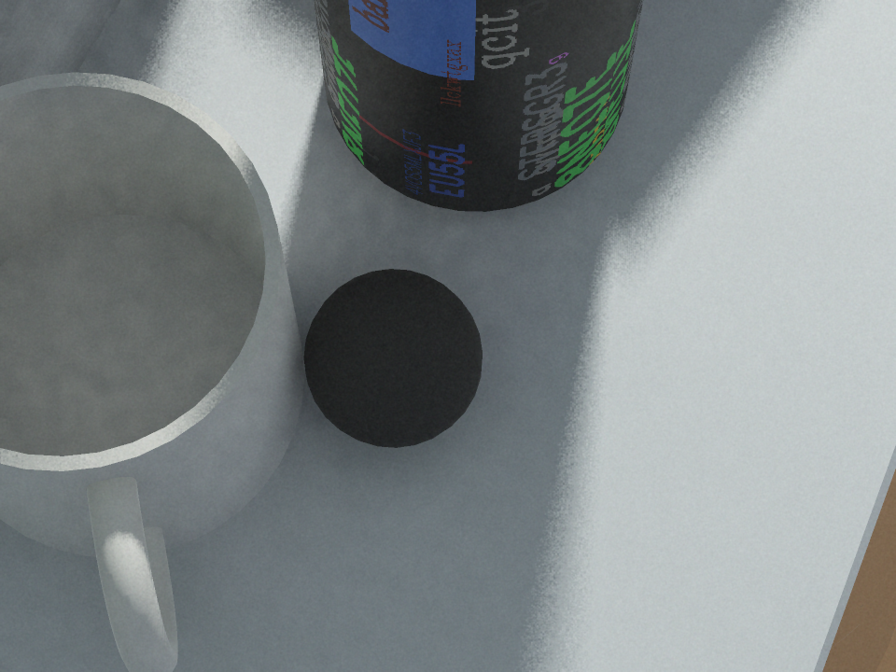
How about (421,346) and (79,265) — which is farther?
(79,265)

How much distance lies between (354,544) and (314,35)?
0.420ft

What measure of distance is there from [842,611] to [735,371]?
0.06 m

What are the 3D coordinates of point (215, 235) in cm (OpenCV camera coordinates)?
(-5.4, -2.3, 51.5)

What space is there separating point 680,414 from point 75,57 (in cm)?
16.8

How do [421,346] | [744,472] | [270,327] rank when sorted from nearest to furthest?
[270,327]
[421,346]
[744,472]

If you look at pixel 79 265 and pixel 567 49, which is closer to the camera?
pixel 567 49

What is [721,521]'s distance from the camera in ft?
1.64

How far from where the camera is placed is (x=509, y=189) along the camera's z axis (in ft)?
1.66

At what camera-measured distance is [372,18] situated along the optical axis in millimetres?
438

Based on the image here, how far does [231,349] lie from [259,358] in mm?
72

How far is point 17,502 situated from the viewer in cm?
45.9

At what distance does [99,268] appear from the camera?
0.52 m

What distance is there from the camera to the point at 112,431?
0.50m

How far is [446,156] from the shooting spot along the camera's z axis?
489 mm

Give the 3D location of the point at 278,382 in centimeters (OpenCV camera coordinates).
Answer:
(-3.6, 1.0, 46.6)

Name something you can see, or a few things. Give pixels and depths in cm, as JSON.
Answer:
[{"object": "mug", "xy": [135, 335], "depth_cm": 51.0}]

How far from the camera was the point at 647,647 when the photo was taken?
49.1 centimetres
